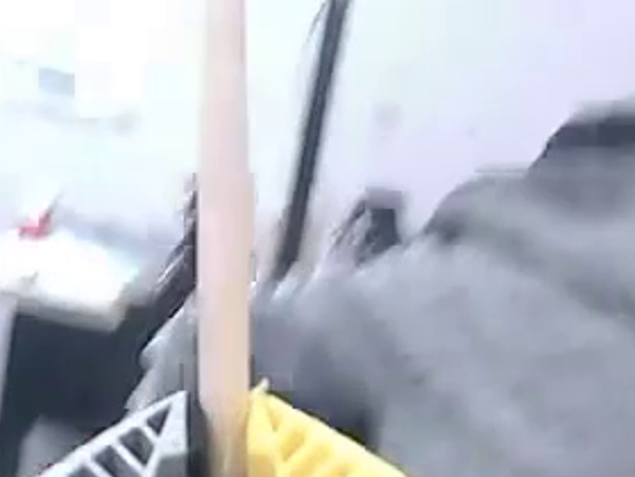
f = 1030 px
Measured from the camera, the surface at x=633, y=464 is 0.8 m away.
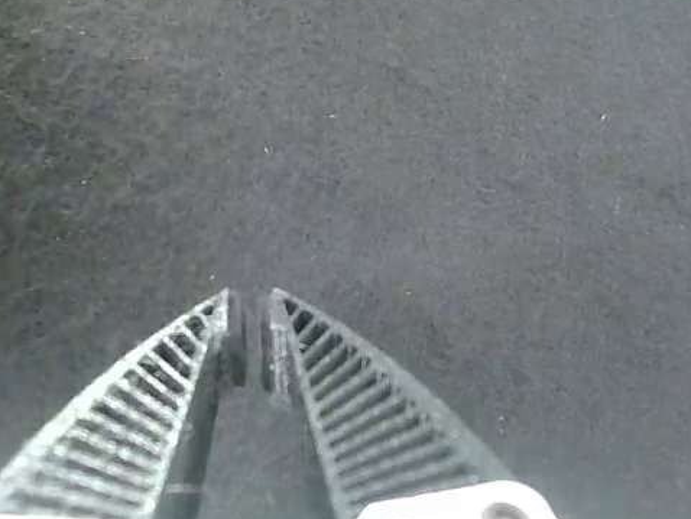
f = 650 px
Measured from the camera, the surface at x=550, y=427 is 0.2 m away.
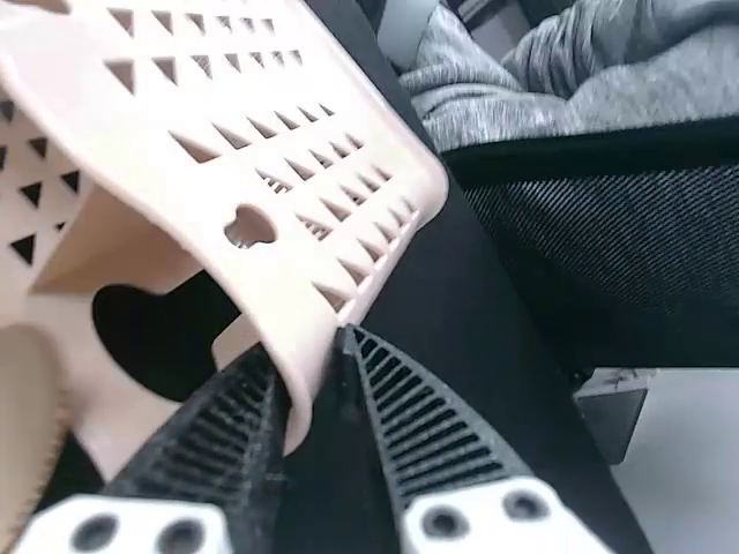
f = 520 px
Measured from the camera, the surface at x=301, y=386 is 0.1 m away.
